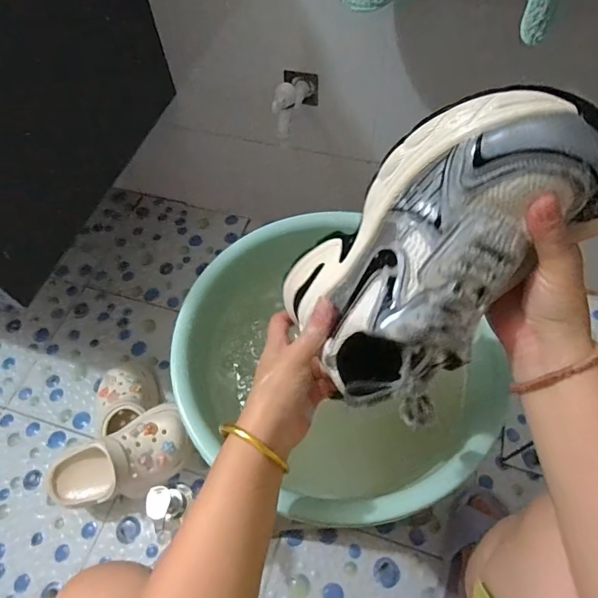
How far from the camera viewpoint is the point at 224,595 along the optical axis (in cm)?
25.7

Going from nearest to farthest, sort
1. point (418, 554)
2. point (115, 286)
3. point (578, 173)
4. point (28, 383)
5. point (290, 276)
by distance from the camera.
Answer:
1. point (578, 173)
2. point (290, 276)
3. point (418, 554)
4. point (28, 383)
5. point (115, 286)

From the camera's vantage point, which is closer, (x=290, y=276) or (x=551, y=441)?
(x=551, y=441)

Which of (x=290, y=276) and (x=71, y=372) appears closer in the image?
(x=290, y=276)

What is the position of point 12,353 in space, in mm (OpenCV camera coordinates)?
(-598, 114, 906)

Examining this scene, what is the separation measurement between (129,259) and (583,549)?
972 millimetres

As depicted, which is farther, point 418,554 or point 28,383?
point 28,383

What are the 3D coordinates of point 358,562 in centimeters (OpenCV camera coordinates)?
(9.6, 42.2, 69.5)

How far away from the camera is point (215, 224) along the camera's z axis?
1.060 m

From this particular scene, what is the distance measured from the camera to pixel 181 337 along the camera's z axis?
1.485ft

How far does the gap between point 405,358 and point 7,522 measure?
0.821 m

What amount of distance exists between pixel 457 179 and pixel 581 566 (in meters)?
0.245

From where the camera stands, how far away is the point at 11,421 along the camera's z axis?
82.7 cm

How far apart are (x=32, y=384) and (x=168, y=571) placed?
0.755 m

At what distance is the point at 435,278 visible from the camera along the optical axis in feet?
0.853

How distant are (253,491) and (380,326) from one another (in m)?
0.136

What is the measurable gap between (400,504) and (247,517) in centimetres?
15.0

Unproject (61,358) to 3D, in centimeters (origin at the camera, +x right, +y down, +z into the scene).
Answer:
(-48.9, 12.2, 89.3)

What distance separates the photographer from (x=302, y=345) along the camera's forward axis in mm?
312

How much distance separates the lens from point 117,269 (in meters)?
0.998

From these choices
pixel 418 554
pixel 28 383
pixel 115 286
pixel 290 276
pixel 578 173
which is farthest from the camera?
pixel 115 286

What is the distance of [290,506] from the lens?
1.202 ft

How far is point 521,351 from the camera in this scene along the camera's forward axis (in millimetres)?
295
